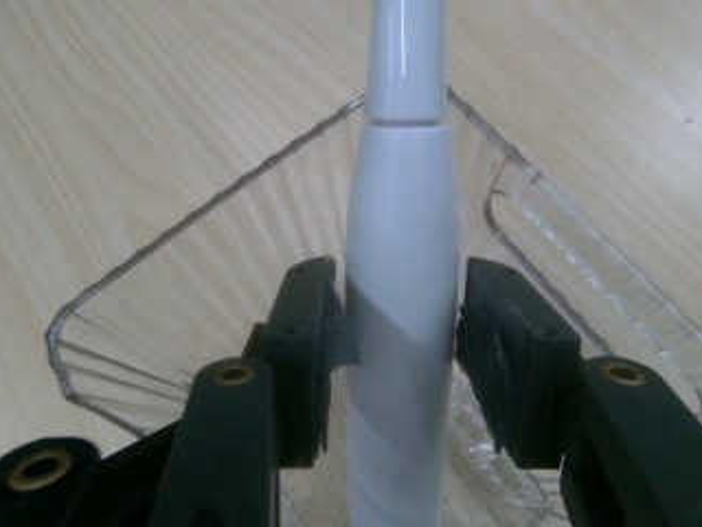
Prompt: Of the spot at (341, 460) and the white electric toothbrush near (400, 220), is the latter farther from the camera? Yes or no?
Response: No

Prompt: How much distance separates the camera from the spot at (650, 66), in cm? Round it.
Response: 24cm

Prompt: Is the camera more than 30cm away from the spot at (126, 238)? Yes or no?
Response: No

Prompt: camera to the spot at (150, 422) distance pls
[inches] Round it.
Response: 7in

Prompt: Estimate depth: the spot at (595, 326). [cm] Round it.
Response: 19cm

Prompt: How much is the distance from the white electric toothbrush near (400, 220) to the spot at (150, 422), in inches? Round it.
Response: 6in

